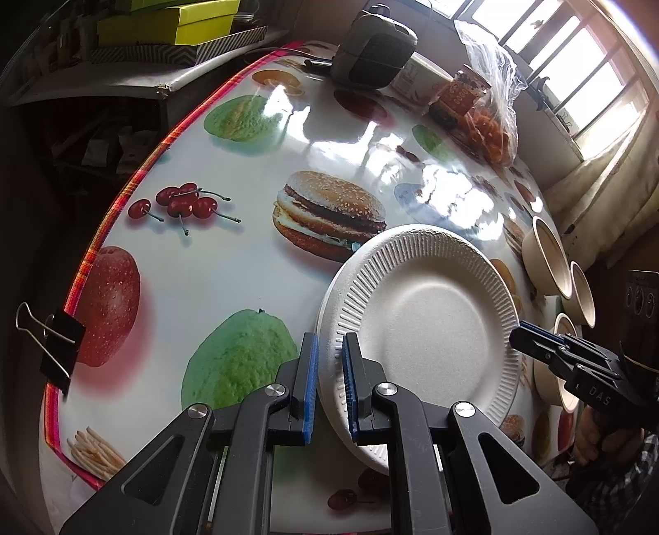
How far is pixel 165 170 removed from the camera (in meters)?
0.16

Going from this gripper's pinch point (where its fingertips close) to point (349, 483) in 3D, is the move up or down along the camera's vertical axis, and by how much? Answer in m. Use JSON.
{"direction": "down", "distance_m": 0.096}

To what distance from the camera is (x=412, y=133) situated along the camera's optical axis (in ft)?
1.01

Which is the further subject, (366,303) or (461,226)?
(461,226)

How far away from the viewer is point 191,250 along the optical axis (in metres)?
0.14

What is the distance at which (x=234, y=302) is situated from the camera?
0.474ft

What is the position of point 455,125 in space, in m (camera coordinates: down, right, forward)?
(-0.288, 0.243, 0.377)

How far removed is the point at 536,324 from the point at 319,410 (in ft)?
1.02

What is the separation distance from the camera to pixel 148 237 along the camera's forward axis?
0.447 feet

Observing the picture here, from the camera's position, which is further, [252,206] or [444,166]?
[444,166]

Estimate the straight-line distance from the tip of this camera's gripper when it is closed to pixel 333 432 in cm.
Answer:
6.0

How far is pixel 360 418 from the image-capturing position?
7.0cm

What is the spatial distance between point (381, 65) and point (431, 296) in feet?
1.13

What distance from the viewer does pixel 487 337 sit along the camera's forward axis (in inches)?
6.73

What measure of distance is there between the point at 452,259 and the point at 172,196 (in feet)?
0.70

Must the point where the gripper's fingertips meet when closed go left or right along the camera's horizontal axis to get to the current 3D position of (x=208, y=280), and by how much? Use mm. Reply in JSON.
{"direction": "left", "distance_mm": 73}

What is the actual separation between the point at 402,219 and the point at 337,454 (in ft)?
0.65

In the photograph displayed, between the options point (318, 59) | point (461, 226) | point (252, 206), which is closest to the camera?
point (252, 206)

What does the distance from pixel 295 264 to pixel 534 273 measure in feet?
1.02

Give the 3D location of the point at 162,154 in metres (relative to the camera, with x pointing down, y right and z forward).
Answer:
(-0.102, -0.140, 0.162)

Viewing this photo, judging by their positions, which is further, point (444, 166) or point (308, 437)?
point (444, 166)

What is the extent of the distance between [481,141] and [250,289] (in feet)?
1.65

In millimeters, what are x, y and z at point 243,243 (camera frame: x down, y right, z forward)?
(-22, -56, 160)

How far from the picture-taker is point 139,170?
0.15 meters

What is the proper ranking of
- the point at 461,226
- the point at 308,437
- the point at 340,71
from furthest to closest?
the point at 340,71 > the point at 461,226 > the point at 308,437

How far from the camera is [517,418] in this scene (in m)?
0.18

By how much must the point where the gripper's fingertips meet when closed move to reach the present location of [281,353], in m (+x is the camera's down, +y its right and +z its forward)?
(0.010, -0.027, 0.012)
